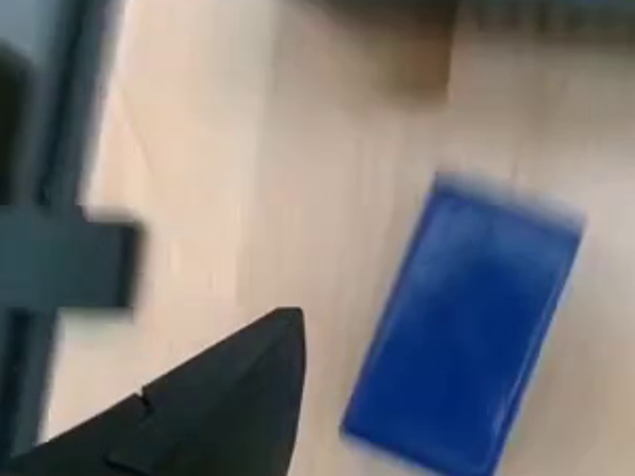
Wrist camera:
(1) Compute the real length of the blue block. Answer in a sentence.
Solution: Taking its longest dimension, the blue block measures about 59 mm.
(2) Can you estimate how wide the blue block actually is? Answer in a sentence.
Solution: For the blue block, the width is 33 mm.
